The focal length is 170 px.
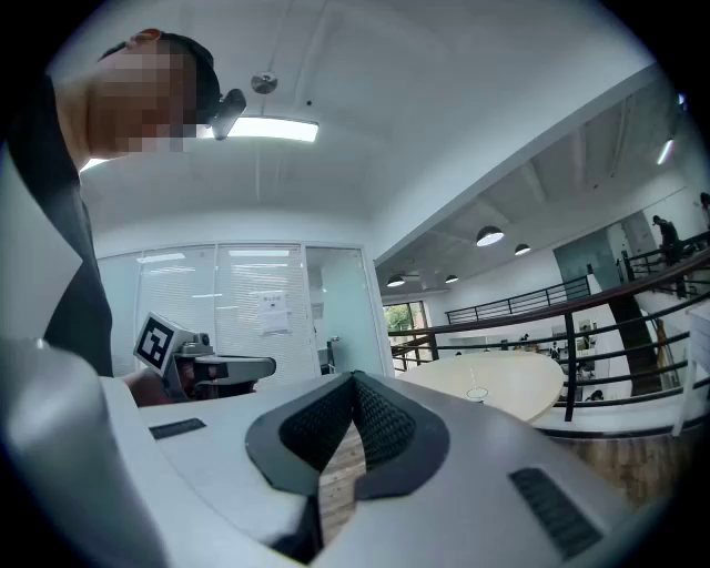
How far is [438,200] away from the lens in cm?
153.8

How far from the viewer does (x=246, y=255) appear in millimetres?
1838

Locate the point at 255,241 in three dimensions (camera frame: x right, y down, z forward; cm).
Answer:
(-126.0, -57.9, 190.6)

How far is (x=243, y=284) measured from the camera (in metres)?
1.739

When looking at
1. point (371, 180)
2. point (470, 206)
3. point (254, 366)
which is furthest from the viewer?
point (470, 206)

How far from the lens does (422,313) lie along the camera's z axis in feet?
24.133

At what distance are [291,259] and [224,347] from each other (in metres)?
1.314

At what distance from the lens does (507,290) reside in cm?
515.4

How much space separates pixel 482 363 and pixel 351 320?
6.026 feet

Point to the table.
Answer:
[509,382]

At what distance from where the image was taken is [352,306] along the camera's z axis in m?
2.493

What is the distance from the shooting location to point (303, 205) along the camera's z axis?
2.368m

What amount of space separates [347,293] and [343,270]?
1.182ft

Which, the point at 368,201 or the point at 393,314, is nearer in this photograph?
the point at 368,201

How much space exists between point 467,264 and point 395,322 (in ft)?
13.151

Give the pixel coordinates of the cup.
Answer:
(476, 394)

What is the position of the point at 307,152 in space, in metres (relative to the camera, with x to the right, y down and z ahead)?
(-0.686, -1.960, 2.007)

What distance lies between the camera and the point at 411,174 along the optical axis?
1852mm

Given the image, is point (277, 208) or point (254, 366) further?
point (277, 208)
